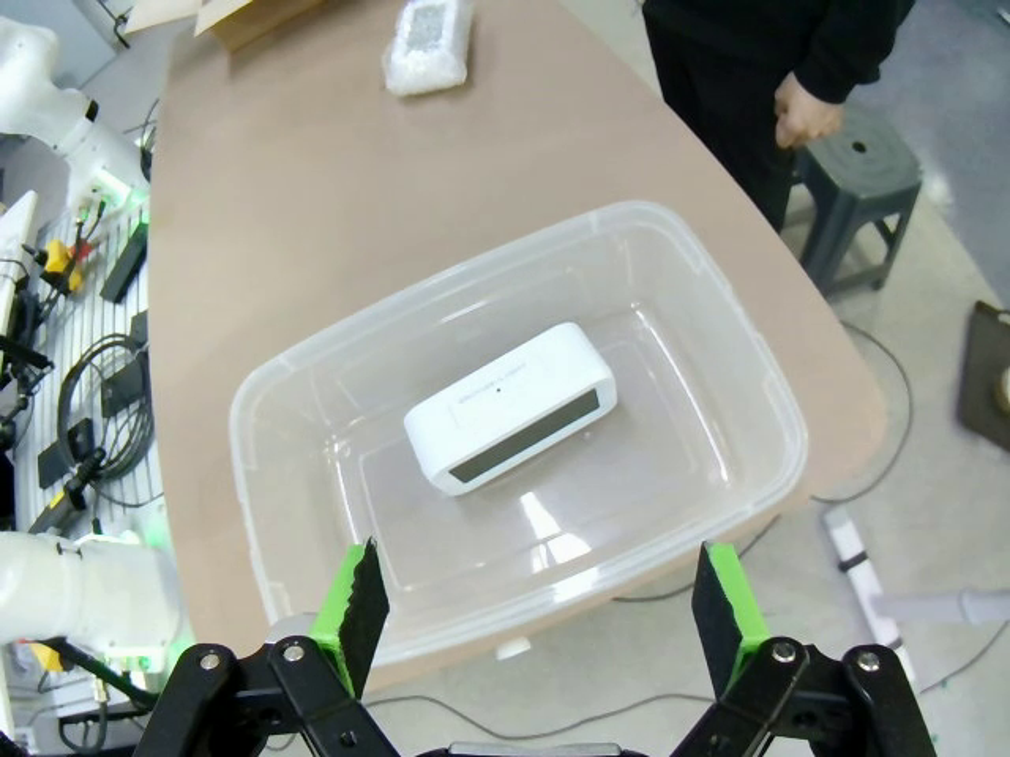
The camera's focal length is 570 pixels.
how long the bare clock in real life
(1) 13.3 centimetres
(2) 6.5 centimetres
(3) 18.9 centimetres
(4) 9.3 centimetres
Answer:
(1)
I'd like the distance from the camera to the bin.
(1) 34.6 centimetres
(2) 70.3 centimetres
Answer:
(1)
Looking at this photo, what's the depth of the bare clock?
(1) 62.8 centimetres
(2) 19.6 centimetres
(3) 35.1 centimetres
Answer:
(3)
